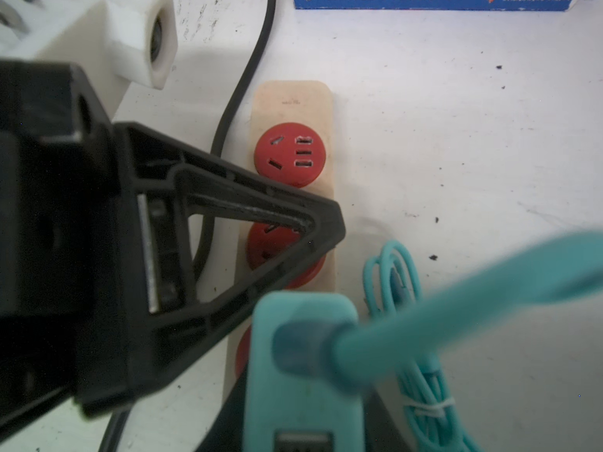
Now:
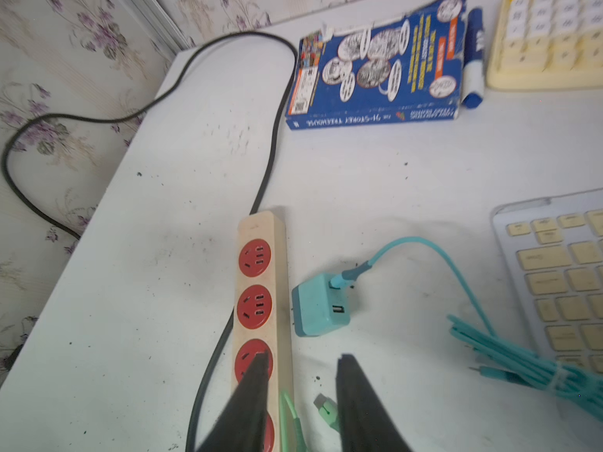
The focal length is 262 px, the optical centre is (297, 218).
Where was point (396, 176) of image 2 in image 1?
[486, 84]
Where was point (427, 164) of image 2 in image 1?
[533, 69]
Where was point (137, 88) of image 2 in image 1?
out of view
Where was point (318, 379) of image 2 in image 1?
hidden
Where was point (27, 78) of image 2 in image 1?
out of view
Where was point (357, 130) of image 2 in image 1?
[409, 15]
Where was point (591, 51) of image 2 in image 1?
out of view
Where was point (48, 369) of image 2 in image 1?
out of view
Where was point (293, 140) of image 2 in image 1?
[298, 23]
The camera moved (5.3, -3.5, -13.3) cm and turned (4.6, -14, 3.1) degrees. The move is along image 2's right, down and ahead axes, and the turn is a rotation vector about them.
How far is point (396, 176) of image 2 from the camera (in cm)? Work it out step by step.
Match in image 1: (486, 84)
Lens distortion: small, but non-square pixels can throw off triangulation
Depth ≈ 27.5 cm
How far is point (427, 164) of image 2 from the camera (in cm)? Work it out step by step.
Match in image 1: (533, 69)
Lens distortion: small, but non-square pixels can throw off triangulation
Depth ≈ 26.7 cm
